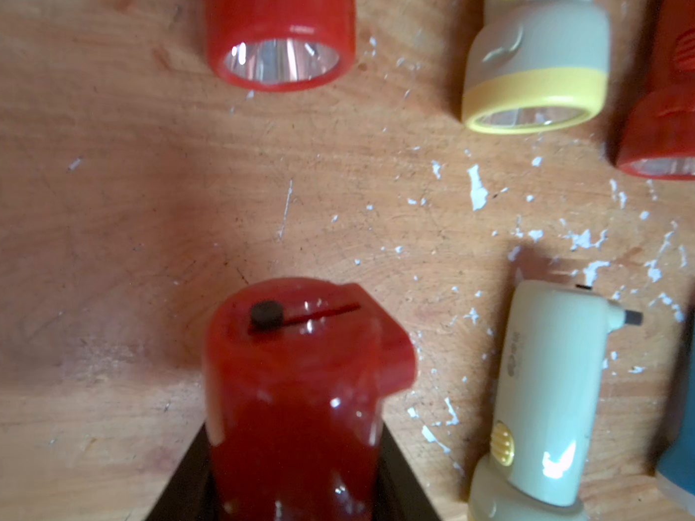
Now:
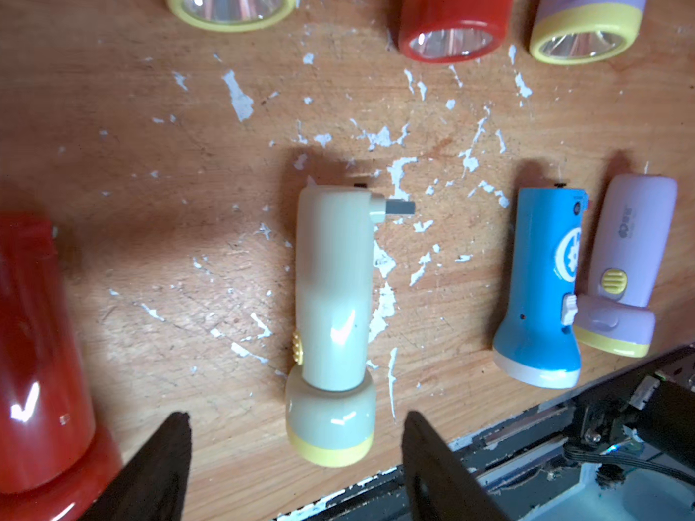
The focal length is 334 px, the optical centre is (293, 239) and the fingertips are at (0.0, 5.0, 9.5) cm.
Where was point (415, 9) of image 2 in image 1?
[654, 133]
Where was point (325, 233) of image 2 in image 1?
[561, 335]
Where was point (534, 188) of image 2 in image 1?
out of view
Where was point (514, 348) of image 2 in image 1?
out of view
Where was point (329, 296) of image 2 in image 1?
[561, 400]
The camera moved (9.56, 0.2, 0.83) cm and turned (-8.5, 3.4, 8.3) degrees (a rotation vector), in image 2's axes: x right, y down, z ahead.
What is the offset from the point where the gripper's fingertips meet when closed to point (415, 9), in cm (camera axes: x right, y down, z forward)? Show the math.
In image 1: (654, 133)
Lens distortion: small
With the camera's turn undone = (654, 133) rotated by (8.5, -3.4, -8.3) degrees = (614, 32)
Shift in x = 614 - 415 = 199 px
Pixels from centre = 614 - 293 = 321 px
Depth = (focal length × move right - pixels from centre × move ahead) / shift = (334 × 9.56 - 321 × 0.83) / 199 = (3193.04 - 266.43) / 199 = 2926.61 / 199 = 14.7 cm
Right of the camera ≈ 5.4 cm
Down from the camera ≈ -9.5 cm
From the fingertips = (right, down, depth) - fingertips = (5.4, -9.5, 14.7) - (0.0, 5.0, 9.5) = (5.4, -14.5, 5.2) cm
Between the fingers? no
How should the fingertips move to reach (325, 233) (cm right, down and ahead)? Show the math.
In image 1: (561, 335)
Lens distortion: small
With the camera's turn undone = (561, 335) rotated by (8.5, -3.4, -8.3) degrees = (531, 245)
Shift in x = 531 - 325 = 206 px
Pixels from centre = 531 - 293 = 238 px
Depth = (focal length × move right - pixels from centre × move ahead) / shift = (334 × 9.56 - 238 × 0.83) / 206 = (3193.04 - 197.54) / 206 = 2995.5 / 206 = 14.5 cm
Right of the camera = (x - centre x) × depth / focal length = (325 - 293) × 14.5 / 334 = 1.4 cm
Down from the camera = (y - centre y) × depth / focal length = (233 - 239) × 14.5 / 334 = -0.3 cm
From the fingertips = (right, down, depth) - fingertips = (1.4, -0.3, 14.5) - (0.0, 5.0, 9.5) = (1.4, -5.3, 5.0) cm
Between the fingers? no
